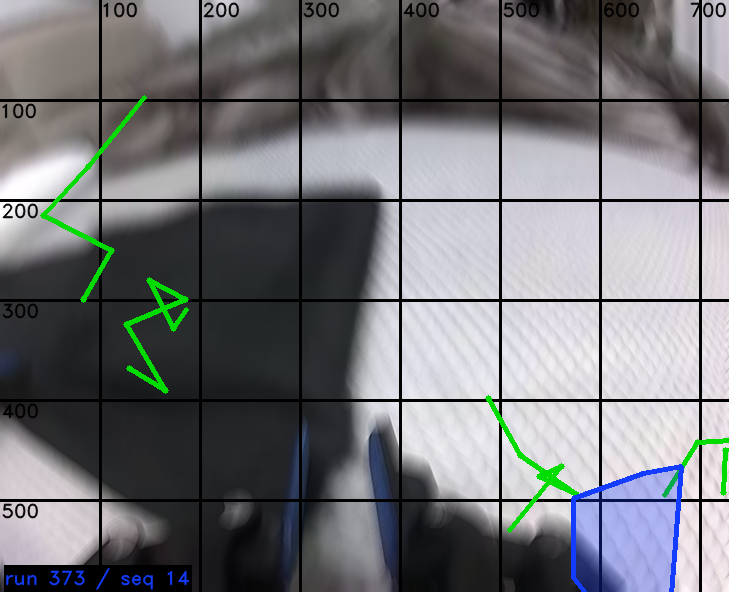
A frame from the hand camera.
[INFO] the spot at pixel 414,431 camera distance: 0.18 meters.
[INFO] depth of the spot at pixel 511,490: 0.15 meters.
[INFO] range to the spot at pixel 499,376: 0.20 meters.
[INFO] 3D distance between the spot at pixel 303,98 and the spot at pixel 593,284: 0.59 meters.
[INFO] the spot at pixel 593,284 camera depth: 0.26 meters.
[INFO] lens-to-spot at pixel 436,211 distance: 0.37 meters.
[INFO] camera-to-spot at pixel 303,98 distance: 0.64 meters.
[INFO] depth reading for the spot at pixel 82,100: 1.04 meters.
